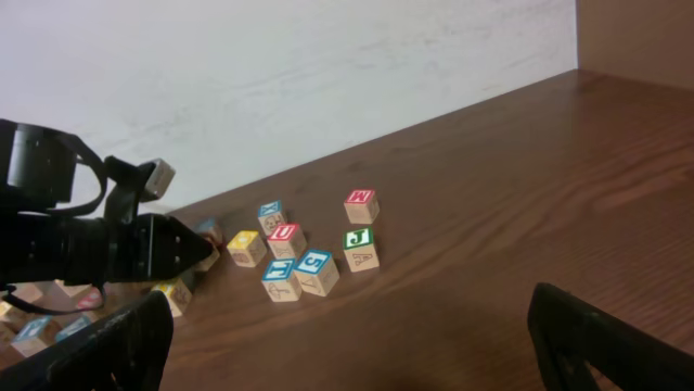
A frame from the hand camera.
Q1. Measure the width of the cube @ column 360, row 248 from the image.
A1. The real width of the cube @ column 360, row 248 is roughly 30 mm.

